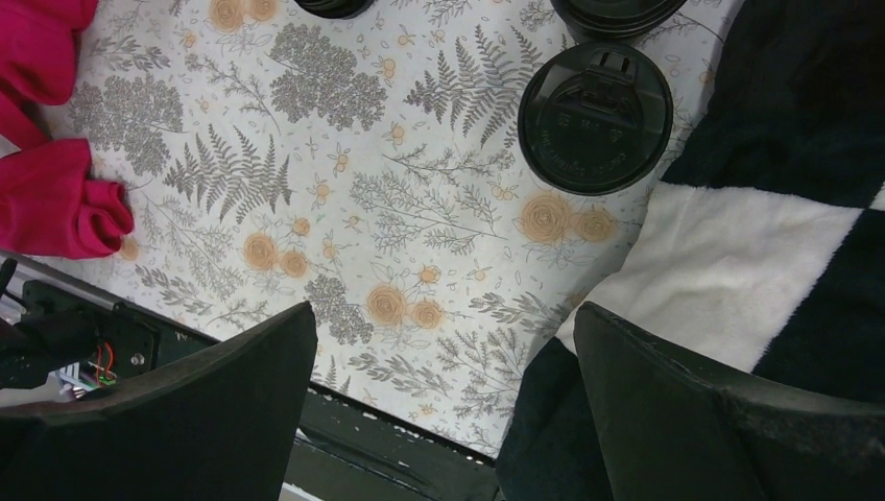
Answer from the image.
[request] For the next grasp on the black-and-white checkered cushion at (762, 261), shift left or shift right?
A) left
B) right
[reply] B
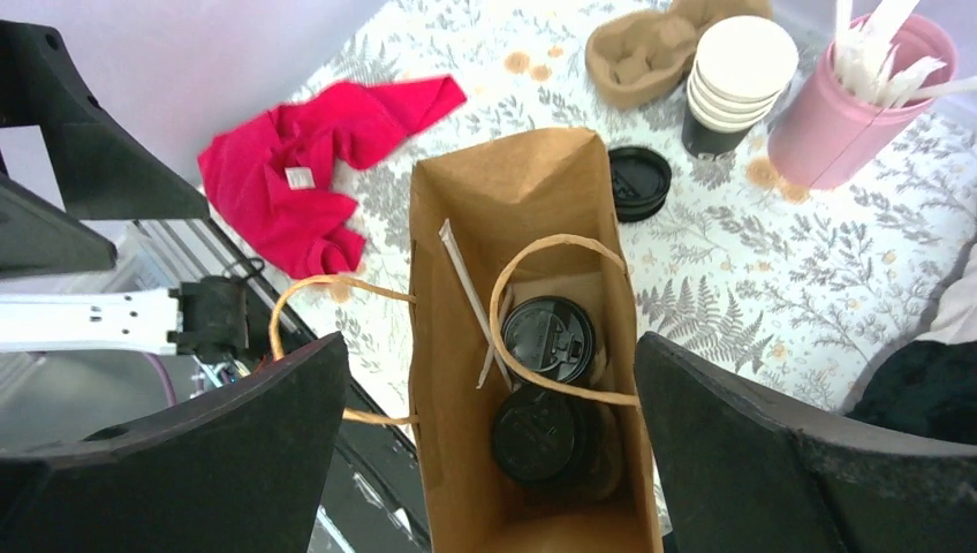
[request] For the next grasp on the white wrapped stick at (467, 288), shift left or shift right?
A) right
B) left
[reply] B
